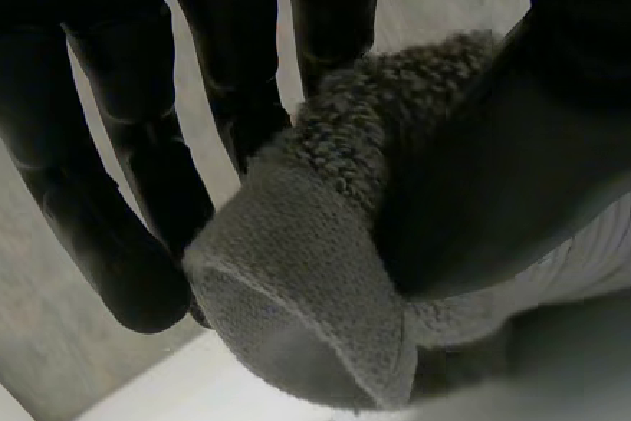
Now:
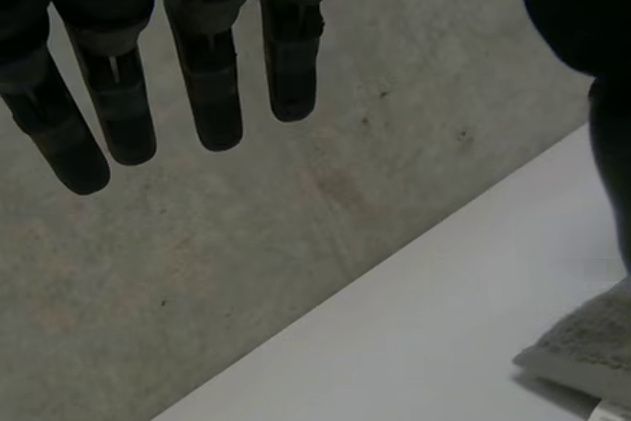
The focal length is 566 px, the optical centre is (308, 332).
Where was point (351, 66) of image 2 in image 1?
out of view
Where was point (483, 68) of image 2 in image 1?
out of view
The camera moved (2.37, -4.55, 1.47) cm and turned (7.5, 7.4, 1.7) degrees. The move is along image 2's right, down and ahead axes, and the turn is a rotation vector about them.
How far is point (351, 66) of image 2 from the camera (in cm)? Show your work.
In image 1: out of view, so can't triangulate
Estimated depth ≈ 64.3 cm
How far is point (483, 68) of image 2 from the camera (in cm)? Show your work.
In image 1: out of view, so can't triangulate
Estimated depth ≈ 69.9 cm
